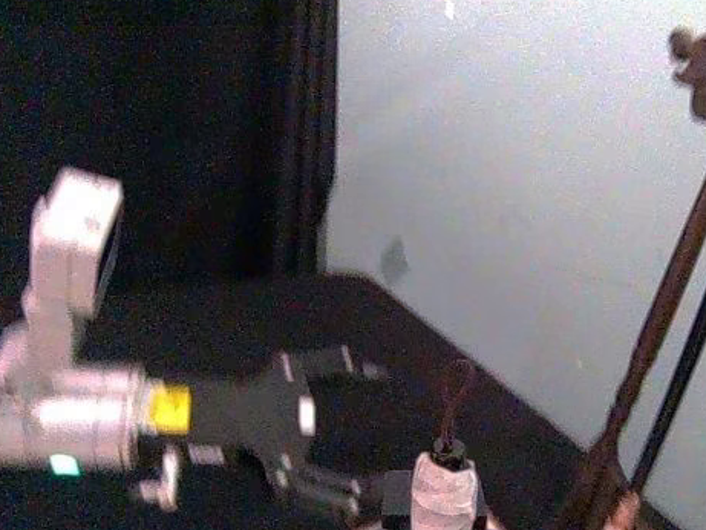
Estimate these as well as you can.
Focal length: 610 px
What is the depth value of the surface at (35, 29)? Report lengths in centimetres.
Approximately 75.1cm.
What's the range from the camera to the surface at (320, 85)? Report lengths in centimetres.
Somewhere near 90.0cm.
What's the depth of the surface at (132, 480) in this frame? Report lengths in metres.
Looks like 0.481m.
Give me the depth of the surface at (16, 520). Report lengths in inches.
Estimated at 17.2in.
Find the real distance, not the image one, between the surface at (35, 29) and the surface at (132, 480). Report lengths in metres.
The distance is about 0.557m.
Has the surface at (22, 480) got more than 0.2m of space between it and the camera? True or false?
True.
